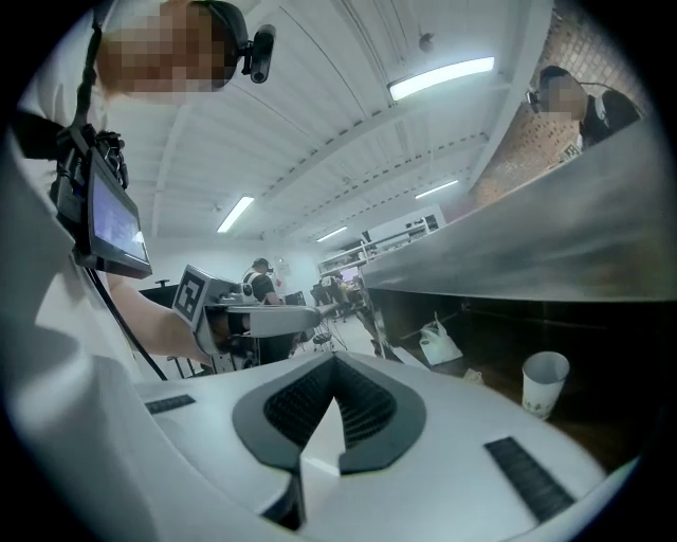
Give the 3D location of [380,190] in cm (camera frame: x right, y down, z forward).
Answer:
(93.1, -178.5, 324.1)

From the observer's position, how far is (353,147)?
76.99 inches

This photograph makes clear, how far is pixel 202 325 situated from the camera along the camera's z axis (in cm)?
14.1

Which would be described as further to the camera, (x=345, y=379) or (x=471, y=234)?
(x=471, y=234)

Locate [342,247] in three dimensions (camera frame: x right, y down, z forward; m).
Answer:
(0.115, -0.663, 4.418)

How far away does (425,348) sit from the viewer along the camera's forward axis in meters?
0.419

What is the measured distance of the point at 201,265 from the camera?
273.1cm

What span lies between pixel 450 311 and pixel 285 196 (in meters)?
3.022

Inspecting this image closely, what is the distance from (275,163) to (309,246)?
8.925 ft

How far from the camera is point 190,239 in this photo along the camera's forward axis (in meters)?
2.639

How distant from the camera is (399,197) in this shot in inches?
143.26

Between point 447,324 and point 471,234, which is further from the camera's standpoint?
point 447,324

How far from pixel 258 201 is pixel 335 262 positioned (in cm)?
236.9

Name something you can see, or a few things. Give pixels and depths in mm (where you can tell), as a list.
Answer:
- white plastic bag (437, 344): 368 mm
- paper cup (545, 382)

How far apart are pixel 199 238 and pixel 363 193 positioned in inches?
143.81

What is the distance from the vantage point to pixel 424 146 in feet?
6.812

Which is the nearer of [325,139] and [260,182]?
[325,139]

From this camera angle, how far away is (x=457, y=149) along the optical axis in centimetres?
200.1
